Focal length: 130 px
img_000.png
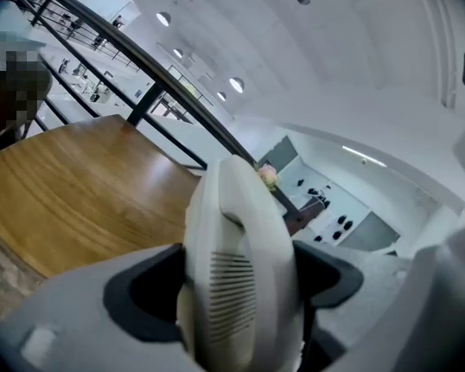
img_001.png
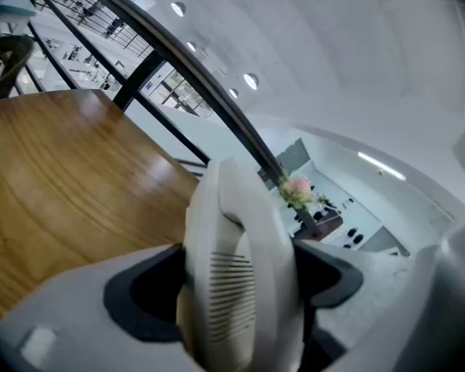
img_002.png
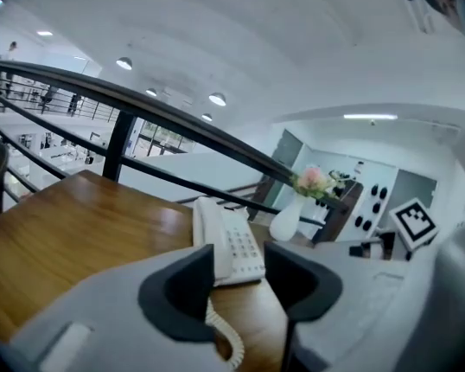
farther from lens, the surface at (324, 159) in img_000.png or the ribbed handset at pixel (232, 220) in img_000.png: surface at (324, 159) in img_000.png
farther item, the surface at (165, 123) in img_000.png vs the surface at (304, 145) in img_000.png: surface at (304, 145) in img_000.png
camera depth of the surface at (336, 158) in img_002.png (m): 3.16
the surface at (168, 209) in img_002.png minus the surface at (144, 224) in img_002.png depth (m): 0.12
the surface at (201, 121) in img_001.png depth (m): 1.83
